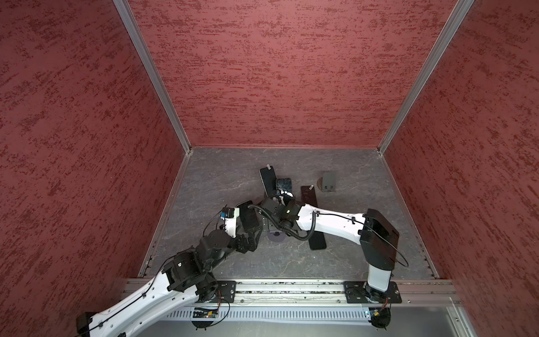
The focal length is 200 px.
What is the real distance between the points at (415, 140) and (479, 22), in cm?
47.1
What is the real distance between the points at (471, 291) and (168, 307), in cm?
98.9
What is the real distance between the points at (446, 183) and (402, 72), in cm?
51.2
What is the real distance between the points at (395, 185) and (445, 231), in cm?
36.5
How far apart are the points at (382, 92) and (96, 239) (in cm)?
128.0
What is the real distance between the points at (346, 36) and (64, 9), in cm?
87.3
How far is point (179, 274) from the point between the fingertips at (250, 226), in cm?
27.3
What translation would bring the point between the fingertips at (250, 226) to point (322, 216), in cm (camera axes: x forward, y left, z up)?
-18.2, -21.6, 8.0
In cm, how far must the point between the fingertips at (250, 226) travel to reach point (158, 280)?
31.1
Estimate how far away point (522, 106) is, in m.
0.557
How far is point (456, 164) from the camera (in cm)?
76.0
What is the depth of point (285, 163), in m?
1.159
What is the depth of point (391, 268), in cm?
47.4
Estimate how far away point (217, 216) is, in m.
0.955
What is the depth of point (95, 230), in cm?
63.2
